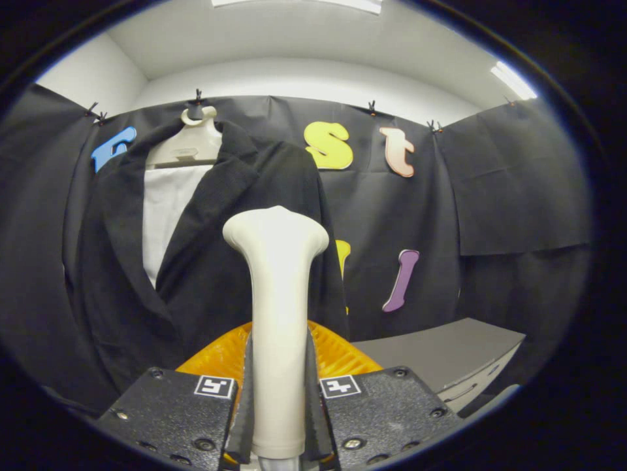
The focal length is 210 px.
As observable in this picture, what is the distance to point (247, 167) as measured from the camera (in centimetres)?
25.2

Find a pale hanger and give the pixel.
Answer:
(191, 144)

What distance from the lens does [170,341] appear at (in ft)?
0.602

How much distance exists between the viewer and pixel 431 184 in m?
0.866

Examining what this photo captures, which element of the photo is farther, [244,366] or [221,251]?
[221,251]

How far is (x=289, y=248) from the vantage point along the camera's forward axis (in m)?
0.141

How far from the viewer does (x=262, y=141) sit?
0.970ft

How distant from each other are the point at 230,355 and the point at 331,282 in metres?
0.215

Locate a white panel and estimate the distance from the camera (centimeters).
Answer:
(170, 209), 22.6 centimeters

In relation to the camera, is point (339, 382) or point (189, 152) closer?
point (339, 382)

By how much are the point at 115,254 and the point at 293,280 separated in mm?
231

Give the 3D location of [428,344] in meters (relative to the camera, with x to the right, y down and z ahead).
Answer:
(0.322, 0.322, 0.420)

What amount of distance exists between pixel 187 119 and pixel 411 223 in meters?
0.861

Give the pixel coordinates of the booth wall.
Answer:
(511, 190)

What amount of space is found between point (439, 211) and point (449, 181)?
199mm

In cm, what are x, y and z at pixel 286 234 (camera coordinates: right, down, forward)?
(-1.9, -0.1, 14.7)

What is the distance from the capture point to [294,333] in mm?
107

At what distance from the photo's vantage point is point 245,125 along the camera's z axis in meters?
0.682

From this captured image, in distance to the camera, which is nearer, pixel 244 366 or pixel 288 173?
pixel 244 366

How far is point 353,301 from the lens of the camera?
2.392 ft
